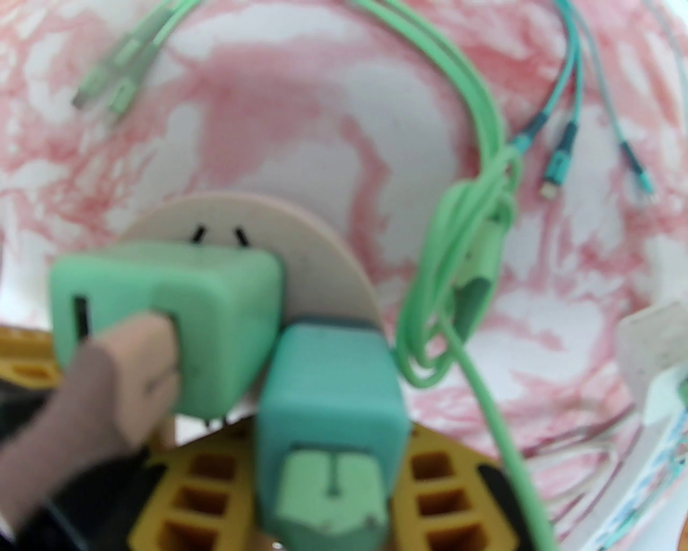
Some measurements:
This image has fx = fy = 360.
Operator: What's the camera depth reading for the teal plug located at (327, 388)? No need to be exact.
Robot: 59 mm.
Operator: What's the camera depth reading for the spot at pixel (163, 153)? No need to be exact.
Robot: 122 mm.
Operator: What's the camera depth reading for the spot at pixel (525, 523)? No need to be exact.
Robot: 38 mm.
Operator: What's the camera depth reading for the spot at pixel (320, 46)? No need to be exact.
Robot: 116 mm.
